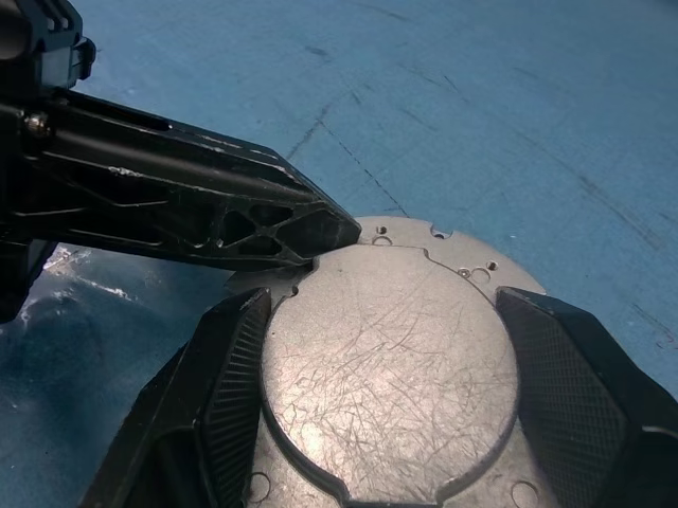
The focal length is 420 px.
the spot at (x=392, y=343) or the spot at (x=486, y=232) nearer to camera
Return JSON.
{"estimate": "spot at (x=392, y=343)"}
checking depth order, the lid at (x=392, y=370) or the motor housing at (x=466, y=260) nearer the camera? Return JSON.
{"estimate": "lid"}
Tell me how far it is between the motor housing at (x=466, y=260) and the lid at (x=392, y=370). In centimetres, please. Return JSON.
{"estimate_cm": 4.3}
